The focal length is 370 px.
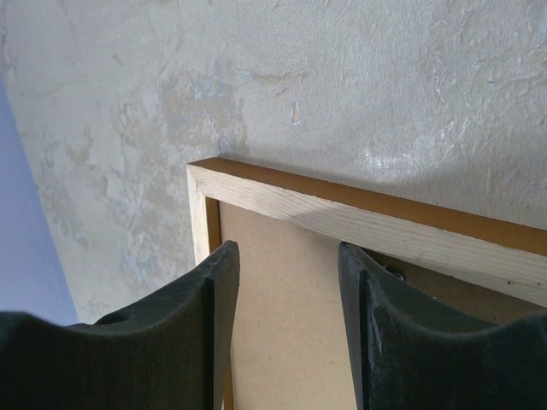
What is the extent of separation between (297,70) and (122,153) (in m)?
0.180

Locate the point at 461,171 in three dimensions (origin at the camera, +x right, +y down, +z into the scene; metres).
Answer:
(0.063, -0.011, 0.122)

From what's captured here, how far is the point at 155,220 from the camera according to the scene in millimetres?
279

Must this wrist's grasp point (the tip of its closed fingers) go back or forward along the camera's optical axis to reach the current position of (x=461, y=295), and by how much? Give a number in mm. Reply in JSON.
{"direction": "back", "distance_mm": 26}

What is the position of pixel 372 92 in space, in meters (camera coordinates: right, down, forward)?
(0.037, -0.042, 0.137)

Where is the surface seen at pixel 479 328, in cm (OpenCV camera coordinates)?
(3.9, 2.3, 6.7)

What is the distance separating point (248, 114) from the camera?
0.184m

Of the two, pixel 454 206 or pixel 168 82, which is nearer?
pixel 454 206

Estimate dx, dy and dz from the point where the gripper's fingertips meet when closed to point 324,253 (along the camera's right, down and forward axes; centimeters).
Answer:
(1.6, 0.3, 1.1)

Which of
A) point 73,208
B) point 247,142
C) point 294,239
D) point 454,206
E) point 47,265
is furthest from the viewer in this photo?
point 47,265

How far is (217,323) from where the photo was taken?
104mm

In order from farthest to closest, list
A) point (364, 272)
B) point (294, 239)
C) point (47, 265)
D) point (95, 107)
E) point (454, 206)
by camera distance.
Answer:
point (47, 265), point (95, 107), point (294, 239), point (454, 206), point (364, 272)

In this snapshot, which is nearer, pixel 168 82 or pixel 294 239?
pixel 294 239

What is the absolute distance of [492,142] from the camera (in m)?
0.113

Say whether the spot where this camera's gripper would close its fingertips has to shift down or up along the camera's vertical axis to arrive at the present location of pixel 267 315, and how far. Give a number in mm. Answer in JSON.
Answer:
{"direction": "down", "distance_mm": 41}

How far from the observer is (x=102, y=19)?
10.08 inches

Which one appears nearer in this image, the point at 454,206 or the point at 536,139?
the point at 536,139

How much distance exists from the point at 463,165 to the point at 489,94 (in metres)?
0.023

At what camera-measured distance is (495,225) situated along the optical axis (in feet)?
0.372

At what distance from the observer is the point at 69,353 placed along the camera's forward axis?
1.71 inches

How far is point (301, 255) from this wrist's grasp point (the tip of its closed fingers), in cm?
2.2

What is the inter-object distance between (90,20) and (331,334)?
0.265 metres

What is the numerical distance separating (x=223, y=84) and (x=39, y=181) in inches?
14.37

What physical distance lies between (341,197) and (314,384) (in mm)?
106

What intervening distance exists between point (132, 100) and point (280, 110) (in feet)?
0.444

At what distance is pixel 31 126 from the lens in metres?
0.420

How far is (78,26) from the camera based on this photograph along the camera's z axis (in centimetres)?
28.3
